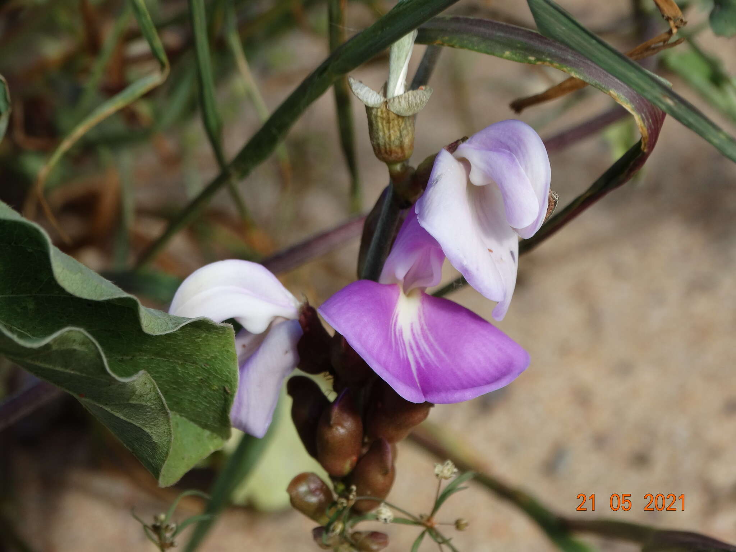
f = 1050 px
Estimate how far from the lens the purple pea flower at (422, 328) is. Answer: Around 14 cm.
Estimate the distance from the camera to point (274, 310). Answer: Around 14 cm.
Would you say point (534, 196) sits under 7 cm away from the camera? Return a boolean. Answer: False
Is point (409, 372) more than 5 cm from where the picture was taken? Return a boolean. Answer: True
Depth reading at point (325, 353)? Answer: Around 14 cm.
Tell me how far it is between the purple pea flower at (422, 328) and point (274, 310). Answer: Around 2 cm.
